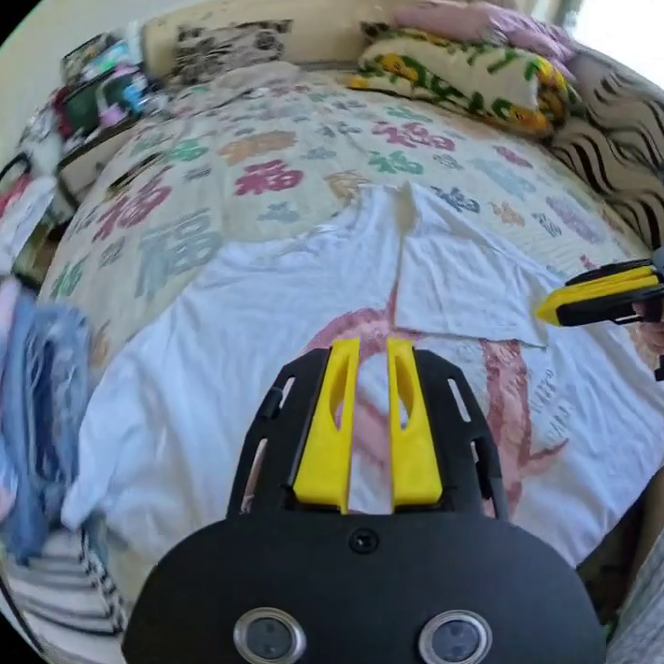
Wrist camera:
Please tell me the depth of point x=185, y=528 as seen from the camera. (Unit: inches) From the viewpoint of this photo, point x=185, y=528 is 6.4 inches away.
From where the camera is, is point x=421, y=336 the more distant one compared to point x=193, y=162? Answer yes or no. No.
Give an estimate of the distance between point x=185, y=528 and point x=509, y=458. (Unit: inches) The 3D distance between point x=185, y=528 and point x=509, y=458 comes to 10.9 inches.
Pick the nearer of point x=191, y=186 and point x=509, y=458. Out of point x=191, y=186 and point x=509, y=458, closest to the camera is point x=509, y=458.
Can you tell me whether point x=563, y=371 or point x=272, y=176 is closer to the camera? Of point x=272, y=176 and point x=563, y=371, the one nearer the lens is point x=563, y=371.
